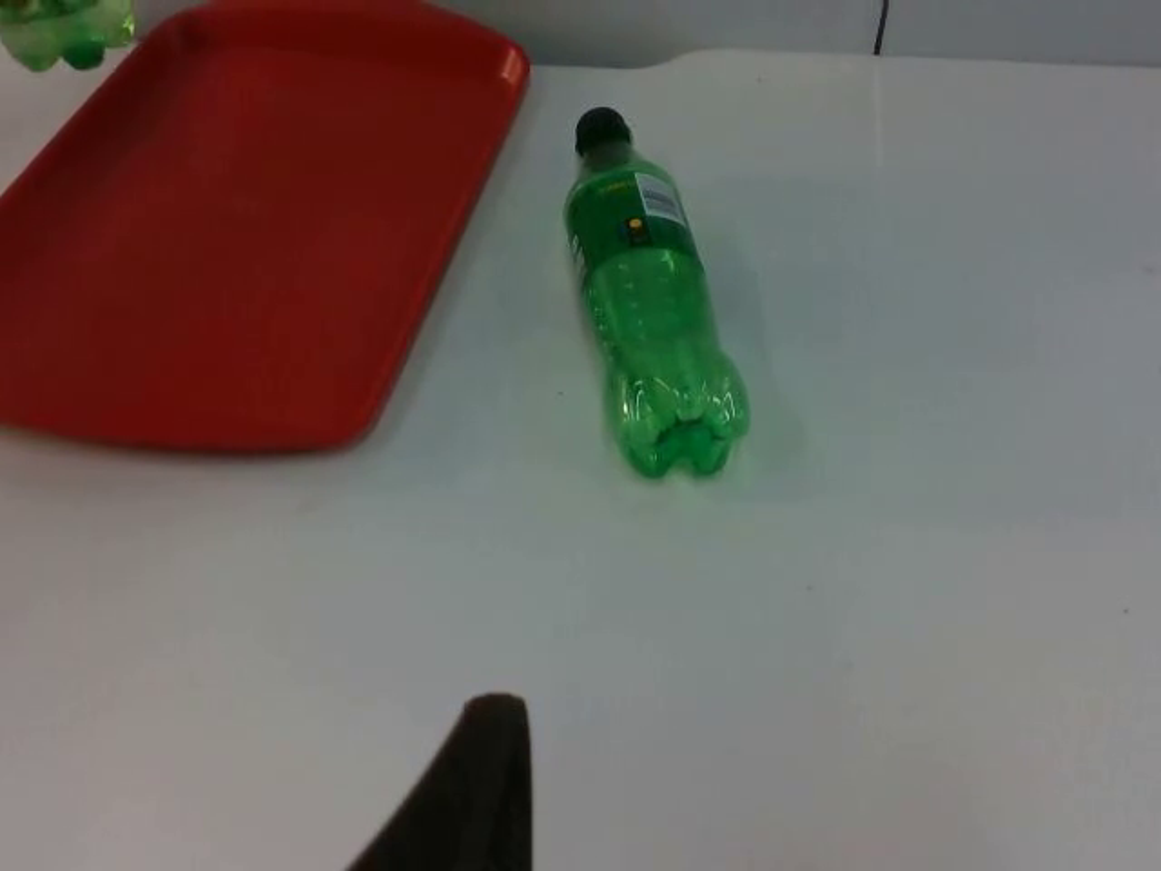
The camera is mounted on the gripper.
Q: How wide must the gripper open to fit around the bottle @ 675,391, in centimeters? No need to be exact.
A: 6
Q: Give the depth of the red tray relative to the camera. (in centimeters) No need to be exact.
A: 60
